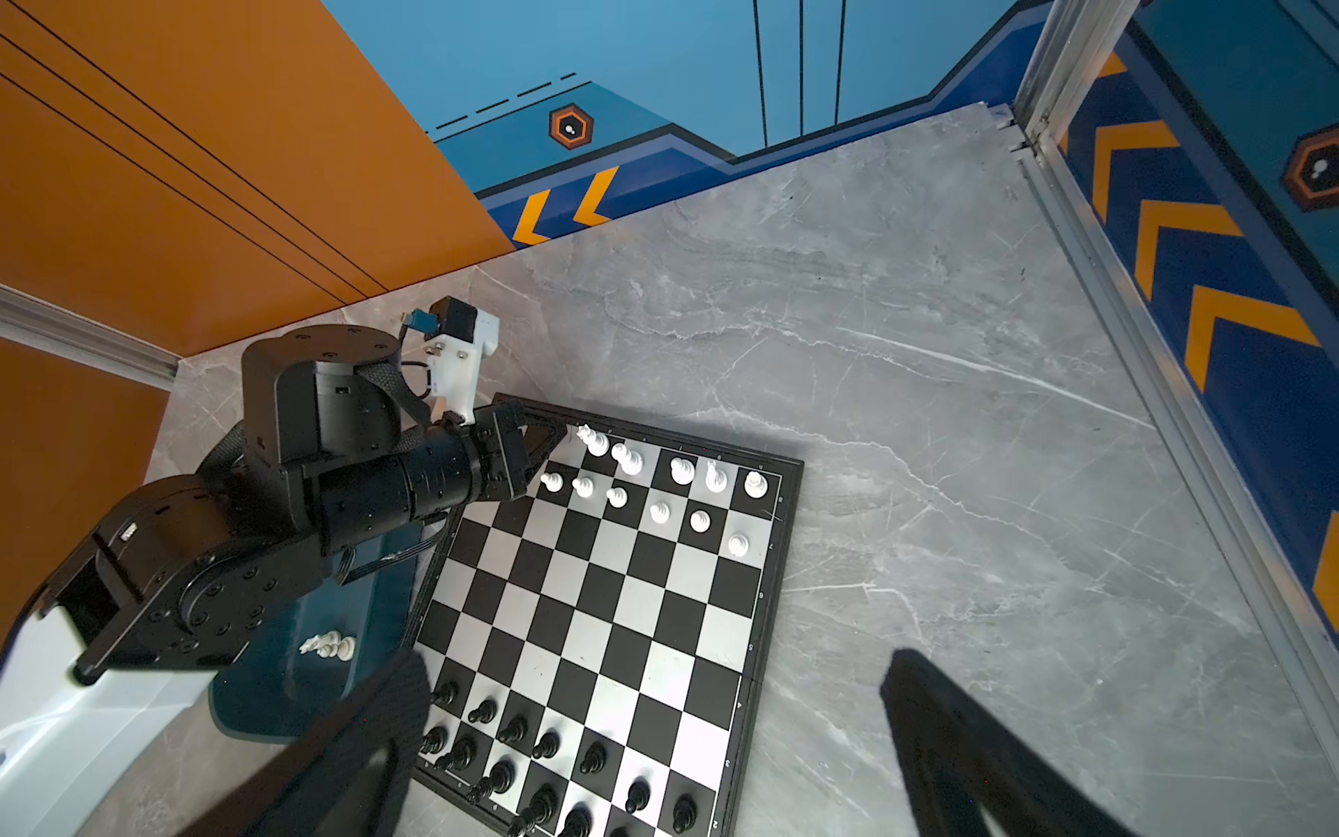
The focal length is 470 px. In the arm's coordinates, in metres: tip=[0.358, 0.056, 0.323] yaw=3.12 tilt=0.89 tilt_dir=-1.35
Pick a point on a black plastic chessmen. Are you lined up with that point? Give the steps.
Black plastic chessmen: pixel (685, 809)
Going straight down, the gripper lands at: (762, 626)
Gap right in the image ≈ -0.061 m
Gap up in the image ≈ -0.107 m
Image right, in the arm's axes = (cos(yaw), sin(yaw)) = (cos(3.12), sin(3.12)) = (-1.000, 0.022)
Image up, in the arm's axes = (-sin(yaw), cos(yaw)) = (-0.022, -1.000)
Move = gap right * image right + gap up * image up = -0.061 * (-1.000, 0.022) + (-0.107) * (-0.022, -1.000) = (0.063, 0.106) m
New position = tip + move = (0.358, 0.056) + (0.063, 0.106) = (0.421, 0.162) m
Distance to move = sqrt(0.063^2 + 0.106^2) = 0.123 m
Lined up (within 0.02 m)? 0.123 >= 0.02, so no
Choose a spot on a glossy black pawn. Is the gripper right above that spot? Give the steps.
Glossy black pawn: pixel (639, 794)
Going straight down, the gripper lands at: (762, 626)
Gap right in the image ≈ -0.094 m
Gap up in the image ≈ -0.101 m
Image right, in the arm's axes = (cos(yaw), sin(yaw)) = (cos(3.12), sin(3.12)) = (-1.000, 0.022)
Image up, in the arm's axes = (-sin(yaw), cos(yaw)) = (-0.022, -1.000)
Move = gap right * image right + gap up * image up = -0.094 * (-1.000, 0.022) + (-0.101) * (-0.022, -1.000) = (0.096, 0.099) m
New position = tip + move = (0.358, 0.056) + (0.096, 0.099) = (0.454, 0.155) m
Distance to move = sqrt(0.096^2 + 0.099^2) = 0.138 m
Lined up (within 0.02 m)? 0.138 >= 0.02, so no
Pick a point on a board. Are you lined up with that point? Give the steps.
Board: pixel (593, 617)
Going straight down, the gripper lands at: (762, 626)
Gap right in the image ≈ -0.137 m
Gap up in the image ≈ 0.007 m
Image right, in the arm's axes = (cos(yaw), sin(yaw)) = (cos(3.12), sin(3.12)) = (-1.000, 0.022)
Image up, in the arm's axes = (-sin(yaw), cos(yaw)) = (-0.022, -1.000)
Move = gap right * image right + gap up * image up = -0.137 * (-1.000, 0.022) + 0.007 * (-0.022, -1.000) = (0.137, -0.010) m
New position = tip + move = (0.358, 0.056) + (0.137, -0.010) = (0.495, 0.046) m
Distance to move = sqrt(0.137^2 + (-0.010)^2) = 0.137 m
Lined up (within 0.02 m)? 0.137 >= 0.02, so no
